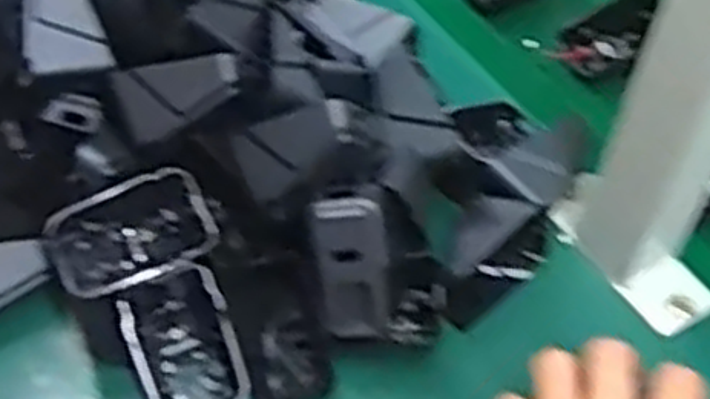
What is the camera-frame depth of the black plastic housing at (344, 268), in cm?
50.6
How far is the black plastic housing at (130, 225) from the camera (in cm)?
50.9
